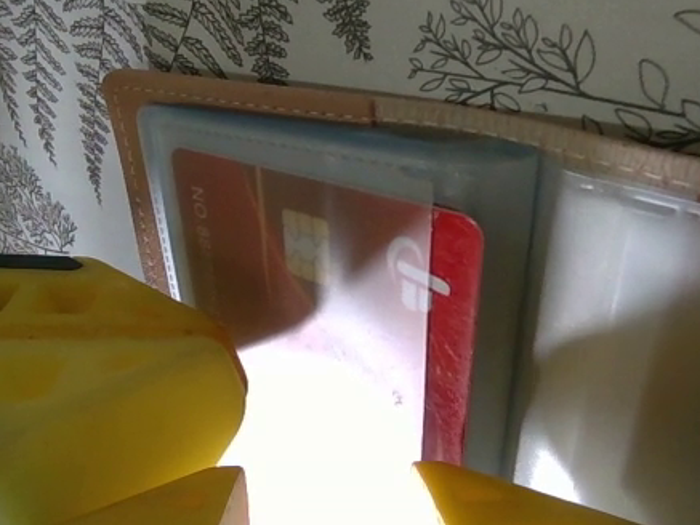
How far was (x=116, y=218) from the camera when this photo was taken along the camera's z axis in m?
0.146

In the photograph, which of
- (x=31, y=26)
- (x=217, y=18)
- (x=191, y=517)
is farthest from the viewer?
(x=31, y=26)

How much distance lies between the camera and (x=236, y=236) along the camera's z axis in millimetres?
105

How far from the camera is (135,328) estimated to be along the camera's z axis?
0.316ft

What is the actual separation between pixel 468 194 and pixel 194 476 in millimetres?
52

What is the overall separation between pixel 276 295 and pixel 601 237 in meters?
0.052

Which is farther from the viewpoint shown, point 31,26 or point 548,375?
point 31,26

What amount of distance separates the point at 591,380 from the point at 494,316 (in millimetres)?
17

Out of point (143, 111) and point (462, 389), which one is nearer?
point (462, 389)

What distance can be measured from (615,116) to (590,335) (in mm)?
29

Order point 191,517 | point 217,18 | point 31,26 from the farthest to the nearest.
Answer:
point 31,26, point 217,18, point 191,517

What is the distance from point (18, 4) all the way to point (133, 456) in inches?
4.19

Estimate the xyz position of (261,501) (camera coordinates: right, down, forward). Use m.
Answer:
(-0.021, 0.057, 0.147)

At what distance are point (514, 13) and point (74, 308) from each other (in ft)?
0.270

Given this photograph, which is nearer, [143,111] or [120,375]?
[120,375]

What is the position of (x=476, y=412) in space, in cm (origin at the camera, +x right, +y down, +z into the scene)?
(1.8, 2.1, 9.0)

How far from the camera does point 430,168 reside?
0.076 meters

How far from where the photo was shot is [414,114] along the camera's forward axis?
8.7cm

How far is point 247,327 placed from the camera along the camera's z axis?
11.4 cm

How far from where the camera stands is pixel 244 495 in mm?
89

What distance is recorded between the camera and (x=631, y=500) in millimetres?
90

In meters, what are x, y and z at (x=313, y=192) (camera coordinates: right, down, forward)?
(-0.005, -0.010, 0.090)

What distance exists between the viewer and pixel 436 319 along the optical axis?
8.4cm
